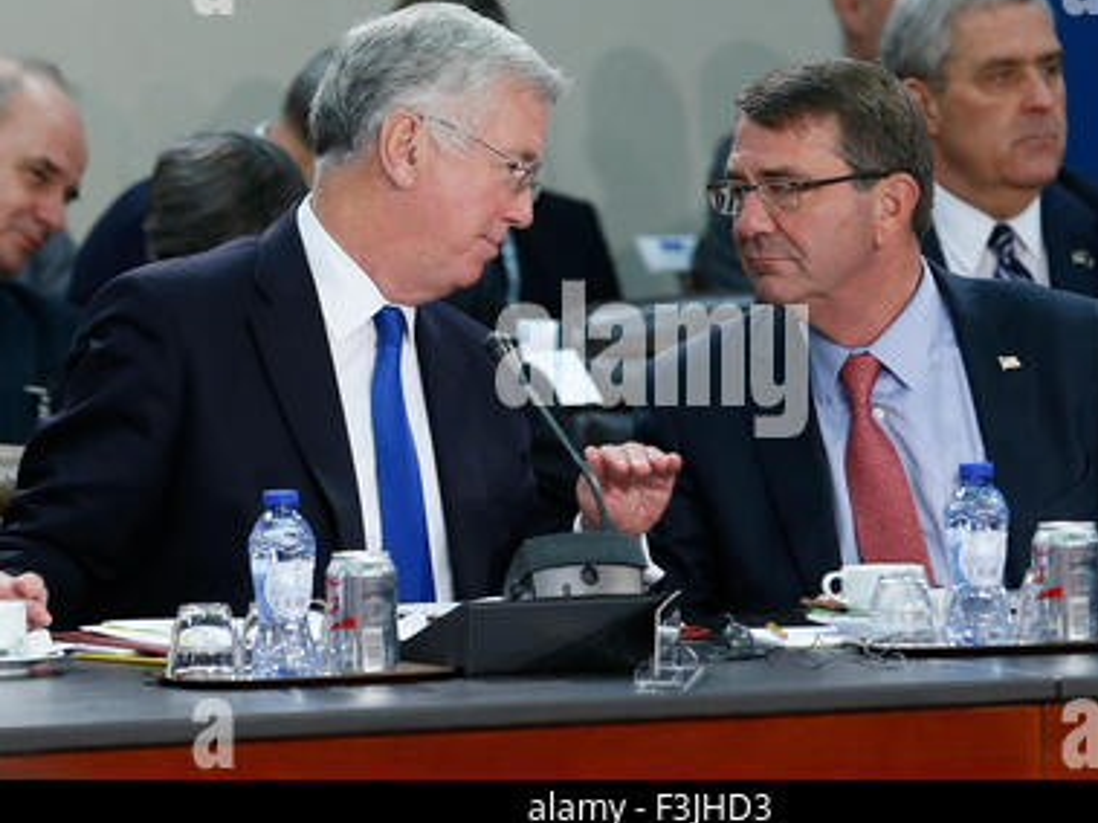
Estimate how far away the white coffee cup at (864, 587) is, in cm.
568.0
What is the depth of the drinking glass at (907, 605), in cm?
532.4
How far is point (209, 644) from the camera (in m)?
4.859
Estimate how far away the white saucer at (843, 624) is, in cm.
543.4
